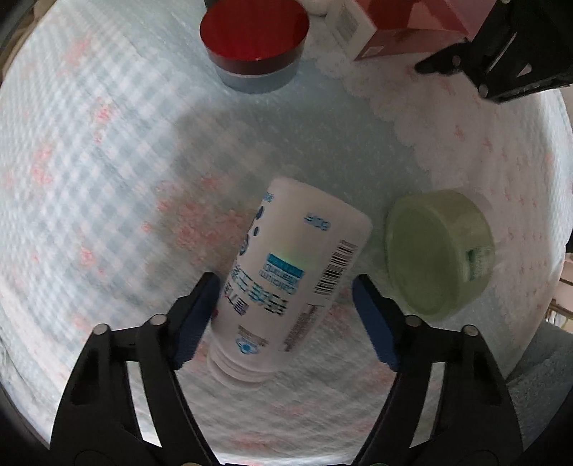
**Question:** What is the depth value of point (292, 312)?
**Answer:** 8 centimetres

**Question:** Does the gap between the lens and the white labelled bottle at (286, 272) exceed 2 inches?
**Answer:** Yes

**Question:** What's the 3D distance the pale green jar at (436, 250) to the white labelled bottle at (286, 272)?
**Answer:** 7 centimetres

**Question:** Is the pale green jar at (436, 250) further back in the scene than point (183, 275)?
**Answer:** No

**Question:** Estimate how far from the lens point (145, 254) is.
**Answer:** 12 centimetres

